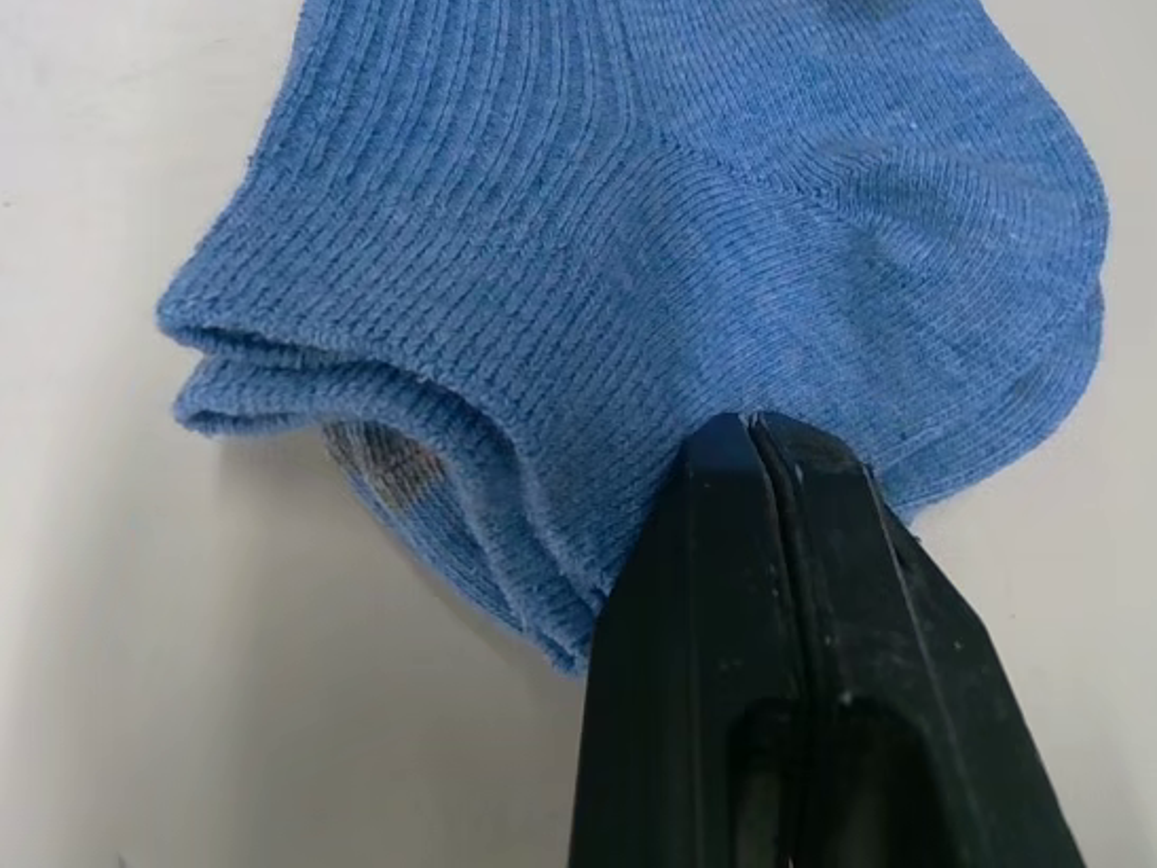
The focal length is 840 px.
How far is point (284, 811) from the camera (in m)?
0.086
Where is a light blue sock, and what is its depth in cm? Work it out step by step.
Location: (646, 147)
Opposite edges: (278, 103), (1073, 403)
Size in pixels = √((1073 - 278)² + (403 - 103)²) = 850 px
Real size ≈ 9.8 cm
Depth = focal length · real size / size in pixels = 840 · 9.8 / 850 = 9.7 cm
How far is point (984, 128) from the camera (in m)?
0.116
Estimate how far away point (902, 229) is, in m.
0.108
